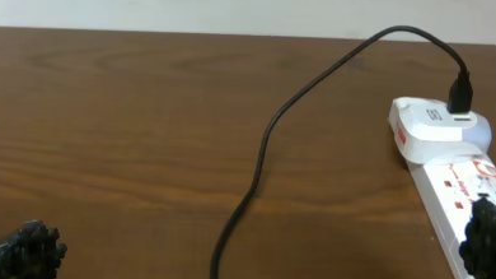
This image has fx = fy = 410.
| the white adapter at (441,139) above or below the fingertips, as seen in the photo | above |
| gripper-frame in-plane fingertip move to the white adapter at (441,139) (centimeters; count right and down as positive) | 15.1, 9.0 |
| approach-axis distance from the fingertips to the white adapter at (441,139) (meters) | 0.209 |
